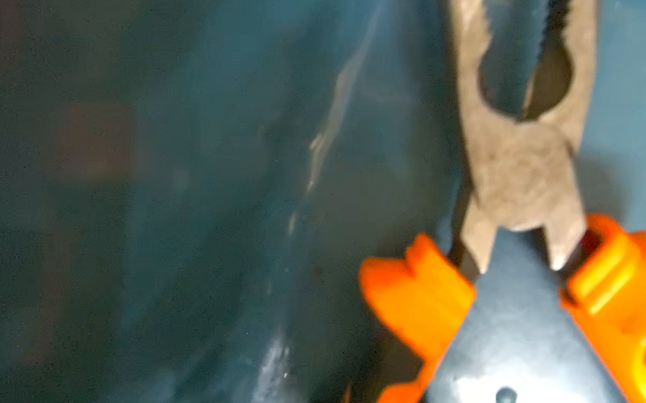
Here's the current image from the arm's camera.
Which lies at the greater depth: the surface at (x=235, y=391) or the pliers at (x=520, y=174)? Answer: the surface at (x=235, y=391)
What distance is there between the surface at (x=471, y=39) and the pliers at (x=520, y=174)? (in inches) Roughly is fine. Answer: around 1 in
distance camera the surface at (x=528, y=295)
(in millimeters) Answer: around 76 mm
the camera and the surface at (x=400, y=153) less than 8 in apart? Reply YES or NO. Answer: YES
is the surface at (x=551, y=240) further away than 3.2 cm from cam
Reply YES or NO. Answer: YES
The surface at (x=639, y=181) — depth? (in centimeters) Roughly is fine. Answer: around 7 cm
